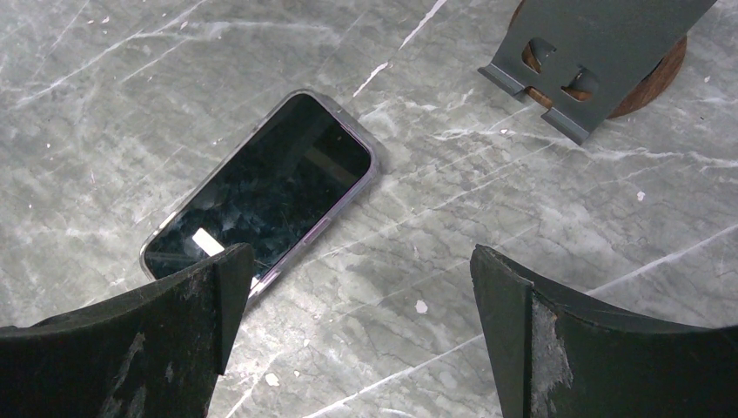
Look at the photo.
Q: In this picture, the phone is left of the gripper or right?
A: Left.
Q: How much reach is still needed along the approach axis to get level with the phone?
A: 6.5 centimeters.
